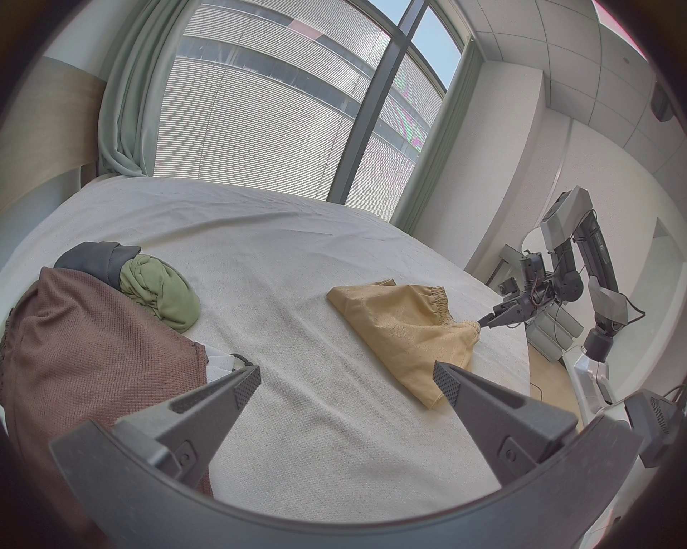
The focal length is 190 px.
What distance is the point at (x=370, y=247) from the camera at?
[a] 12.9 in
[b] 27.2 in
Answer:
b
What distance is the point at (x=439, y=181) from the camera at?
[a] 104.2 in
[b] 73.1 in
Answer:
b
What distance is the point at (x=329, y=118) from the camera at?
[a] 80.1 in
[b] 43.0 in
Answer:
b
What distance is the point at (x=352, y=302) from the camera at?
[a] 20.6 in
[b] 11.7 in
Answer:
b
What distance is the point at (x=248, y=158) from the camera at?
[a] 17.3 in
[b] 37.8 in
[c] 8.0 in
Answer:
b
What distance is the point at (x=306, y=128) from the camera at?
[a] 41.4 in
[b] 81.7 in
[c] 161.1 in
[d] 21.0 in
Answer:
a
